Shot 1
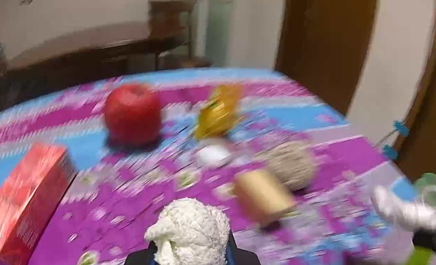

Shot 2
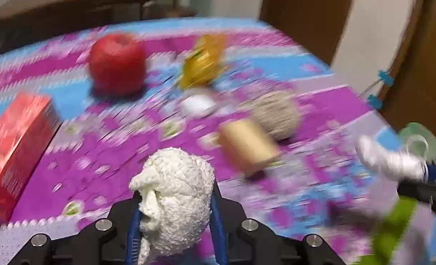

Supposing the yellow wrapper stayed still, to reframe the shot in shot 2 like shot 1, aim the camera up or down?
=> up
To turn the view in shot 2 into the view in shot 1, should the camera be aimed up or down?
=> up
